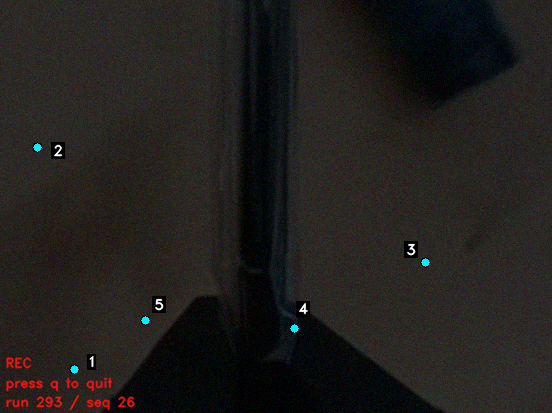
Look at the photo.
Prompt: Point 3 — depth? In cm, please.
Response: 25.8 centimetres

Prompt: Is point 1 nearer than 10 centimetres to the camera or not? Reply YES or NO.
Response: NO

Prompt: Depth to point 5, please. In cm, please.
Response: 21.8 centimetres

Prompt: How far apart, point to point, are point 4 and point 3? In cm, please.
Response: 16.6 centimetres

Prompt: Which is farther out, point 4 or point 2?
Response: point 2

